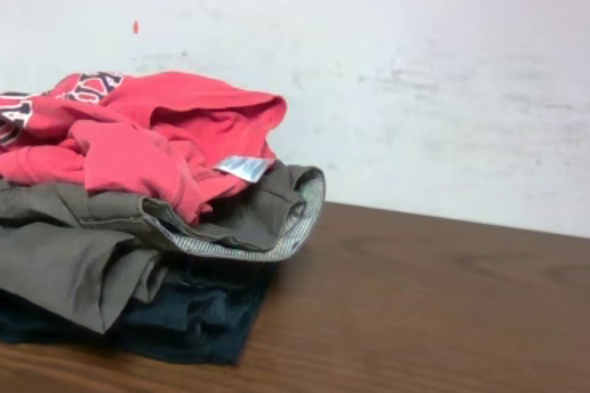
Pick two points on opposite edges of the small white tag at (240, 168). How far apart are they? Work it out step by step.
Actual size: about 3.5 cm
Edge pixels: (216, 166), (264, 171)
Size in the image = sqrt((264 - 216)^2 + (171 - 166)^2) = 48 px
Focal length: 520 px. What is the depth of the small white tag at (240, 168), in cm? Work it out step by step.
Depth = focal length * actual size / size in the image = 520 * 3.5 / 48 = 37.9 cm
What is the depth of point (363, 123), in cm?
56.3
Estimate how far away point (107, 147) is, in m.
0.276
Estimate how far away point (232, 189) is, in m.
0.359
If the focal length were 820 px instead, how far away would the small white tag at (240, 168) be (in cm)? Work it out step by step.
Depth = focal length * actual size / size in the image = 820 * 3.5 / 48 = 59.8 cm
